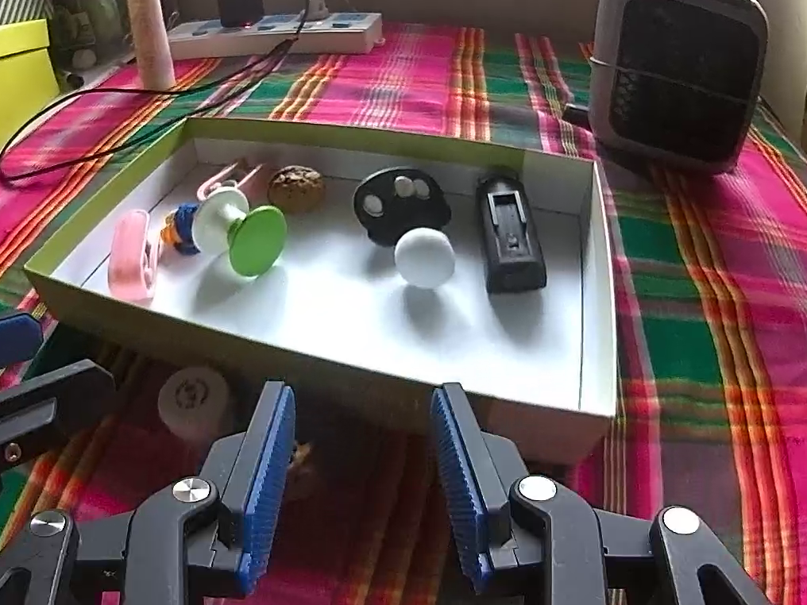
- To bring the white round cap at 195,413 to the white ball at 425,255, is the motion to the right or to the left in the image?
- right
- Which way along the image's horizontal axis does the white round cap at 195,413 need to go to meet the shallow green-rimmed box at 332,319? Reply with left or right.
- right
- Is the white ball at 425,255 wider than a width of 1 cm? Yes or no?
- yes
- From the white round cap at 195,413, is the shallow green-rimmed box at 332,319 down or up in the frame?
- up
- Is the white ball at 425,255 down or up from the white round cap at 195,413, going by the image?
- up
